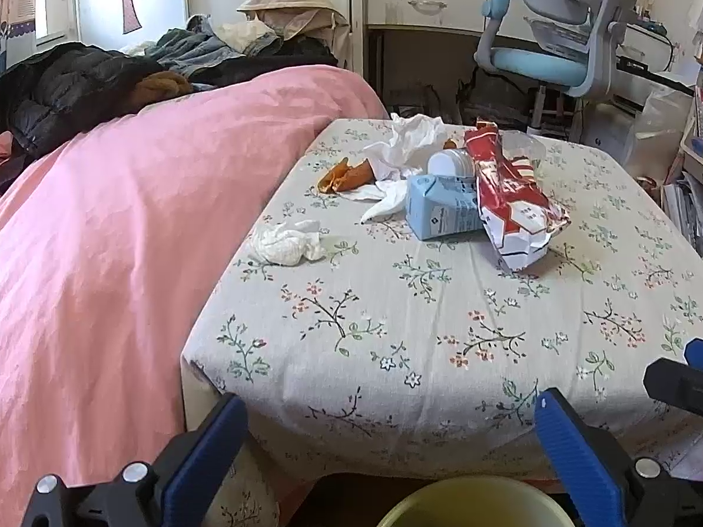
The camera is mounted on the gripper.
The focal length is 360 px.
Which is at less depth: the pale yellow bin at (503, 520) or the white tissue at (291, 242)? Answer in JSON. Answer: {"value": "white tissue"}
